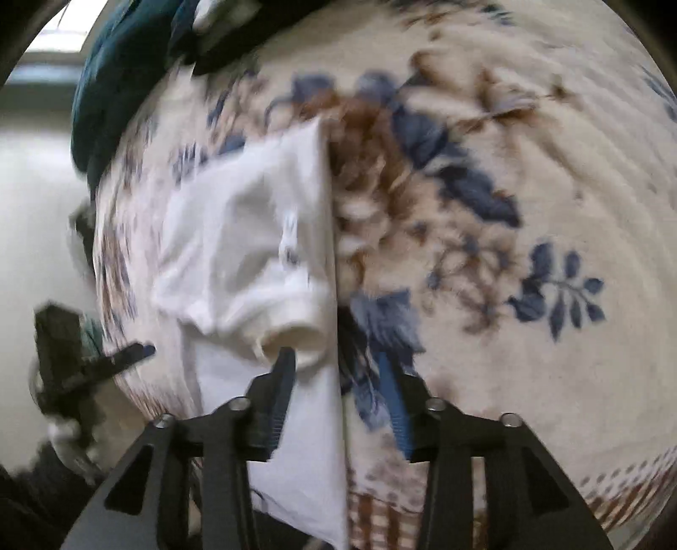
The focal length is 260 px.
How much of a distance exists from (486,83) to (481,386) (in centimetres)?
23.2

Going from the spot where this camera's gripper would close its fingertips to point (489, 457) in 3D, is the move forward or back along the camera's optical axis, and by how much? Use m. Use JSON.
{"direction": "back", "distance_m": 0.069}

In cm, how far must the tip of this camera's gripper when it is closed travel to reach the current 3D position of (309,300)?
5.7

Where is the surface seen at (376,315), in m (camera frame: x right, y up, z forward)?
(0.026, -0.021, 0.196)

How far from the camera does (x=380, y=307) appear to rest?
19.4cm

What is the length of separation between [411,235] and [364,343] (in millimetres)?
89

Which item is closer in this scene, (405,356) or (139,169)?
(405,356)

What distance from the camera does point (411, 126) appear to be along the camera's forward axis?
0.173 m

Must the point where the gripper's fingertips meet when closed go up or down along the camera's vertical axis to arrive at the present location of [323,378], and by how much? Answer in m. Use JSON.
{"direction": "down", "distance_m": 0.039}

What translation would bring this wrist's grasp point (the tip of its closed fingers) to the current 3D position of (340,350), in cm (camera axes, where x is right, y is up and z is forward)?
(-0.2, -1.5, 8.1)

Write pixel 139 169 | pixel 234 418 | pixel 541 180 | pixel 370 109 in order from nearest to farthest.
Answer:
pixel 234 418, pixel 541 180, pixel 370 109, pixel 139 169

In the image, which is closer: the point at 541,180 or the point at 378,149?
the point at 541,180

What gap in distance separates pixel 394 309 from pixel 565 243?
136 millimetres

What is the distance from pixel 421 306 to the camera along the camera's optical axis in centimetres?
17.9

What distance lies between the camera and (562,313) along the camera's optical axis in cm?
13.2

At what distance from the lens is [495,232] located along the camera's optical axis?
0.502 feet

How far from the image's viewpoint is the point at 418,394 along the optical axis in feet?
0.290

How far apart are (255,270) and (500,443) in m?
0.193

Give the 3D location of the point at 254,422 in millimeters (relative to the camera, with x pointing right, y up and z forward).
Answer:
(-27, -42, 72)

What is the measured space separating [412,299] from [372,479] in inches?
7.07

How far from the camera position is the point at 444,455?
0.195ft

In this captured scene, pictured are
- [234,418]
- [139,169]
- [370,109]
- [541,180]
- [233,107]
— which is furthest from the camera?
[139,169]

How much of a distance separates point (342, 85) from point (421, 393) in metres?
0.256

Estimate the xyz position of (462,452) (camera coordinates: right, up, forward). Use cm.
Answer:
(3.5, -4.7, 5.9)

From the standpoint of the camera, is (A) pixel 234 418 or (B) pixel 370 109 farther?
(B) pixel 370 109

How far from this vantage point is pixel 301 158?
187 millimetres

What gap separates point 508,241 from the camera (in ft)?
0.489
